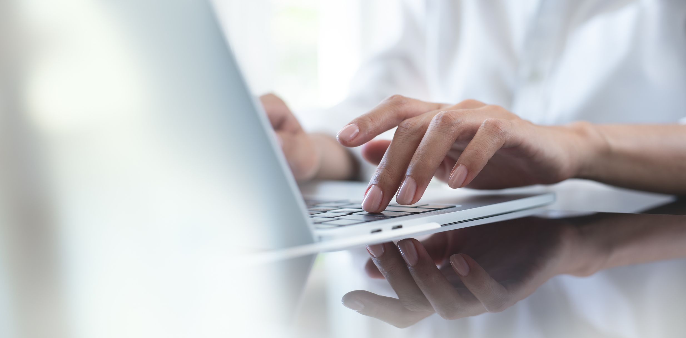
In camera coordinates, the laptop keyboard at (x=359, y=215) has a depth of 33.5 centimetres.
